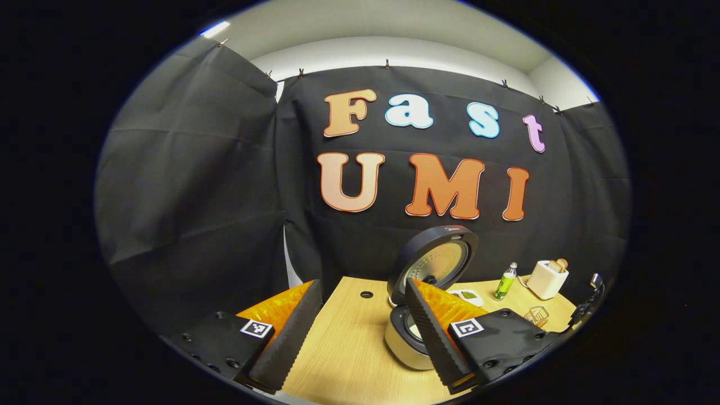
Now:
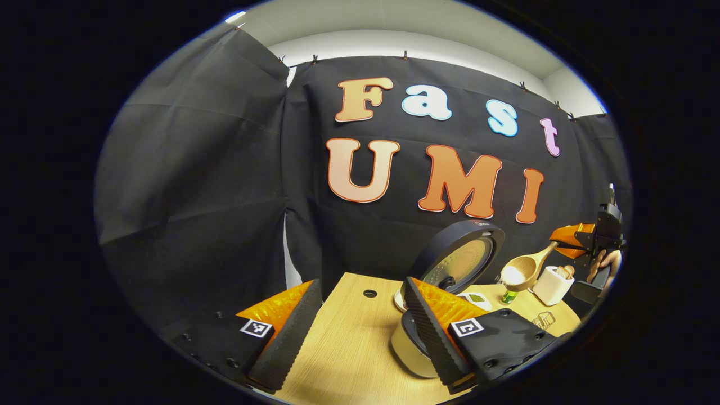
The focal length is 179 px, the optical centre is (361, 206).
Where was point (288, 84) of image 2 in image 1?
[277, 100]
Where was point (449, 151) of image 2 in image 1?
[432, 158]
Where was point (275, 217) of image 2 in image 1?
[275, 230]
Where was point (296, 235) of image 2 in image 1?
[296, 245]
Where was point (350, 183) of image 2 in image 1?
[341, 195]
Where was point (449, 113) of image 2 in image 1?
[430, 121]
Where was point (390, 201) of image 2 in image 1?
[380, 209]
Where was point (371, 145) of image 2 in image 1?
[358, 158]
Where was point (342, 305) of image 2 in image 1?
[341, 305]
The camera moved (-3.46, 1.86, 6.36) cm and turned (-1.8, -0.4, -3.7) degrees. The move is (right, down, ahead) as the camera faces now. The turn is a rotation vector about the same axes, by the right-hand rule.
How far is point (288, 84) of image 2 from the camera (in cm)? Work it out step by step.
Same point in image 1: (277, 100)
Lens distortion: too large to triangulate
Estimated depth ≈ 80.8 cm
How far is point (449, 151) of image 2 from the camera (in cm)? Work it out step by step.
Same point in image 1: (432, 158)
Lens distortion: too large to triangulate
Estimated depth ≈ 64.9 cm
